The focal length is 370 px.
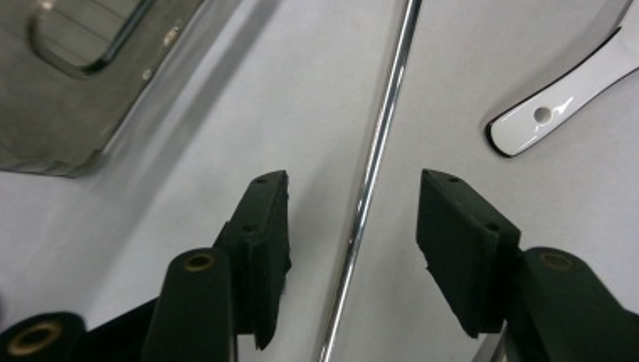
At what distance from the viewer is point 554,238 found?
0.148 metres

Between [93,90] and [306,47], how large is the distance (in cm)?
7.6

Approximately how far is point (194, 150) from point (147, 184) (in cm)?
2.1

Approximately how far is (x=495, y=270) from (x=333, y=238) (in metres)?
0.075

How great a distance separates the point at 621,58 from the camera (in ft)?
0.477

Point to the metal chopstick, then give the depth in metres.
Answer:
(379, 152), 0.144 metres

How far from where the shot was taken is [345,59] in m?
0.144

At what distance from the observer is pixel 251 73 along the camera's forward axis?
0.141 meters

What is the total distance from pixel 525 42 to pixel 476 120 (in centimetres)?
4.1

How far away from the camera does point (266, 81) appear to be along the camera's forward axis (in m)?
0.141

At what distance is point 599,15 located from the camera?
0.511ft

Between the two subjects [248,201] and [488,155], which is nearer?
[248,201]

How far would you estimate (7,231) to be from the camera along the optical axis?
5.11 inches

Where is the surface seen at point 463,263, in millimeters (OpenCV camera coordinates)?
(31, 18, 79)

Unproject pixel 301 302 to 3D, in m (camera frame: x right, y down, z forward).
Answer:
(-0.007, 0.045, 0.138)

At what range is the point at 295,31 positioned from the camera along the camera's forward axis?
0.469 feet

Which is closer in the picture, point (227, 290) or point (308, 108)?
point (227, 290)

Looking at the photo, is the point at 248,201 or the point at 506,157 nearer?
the point at 248,201
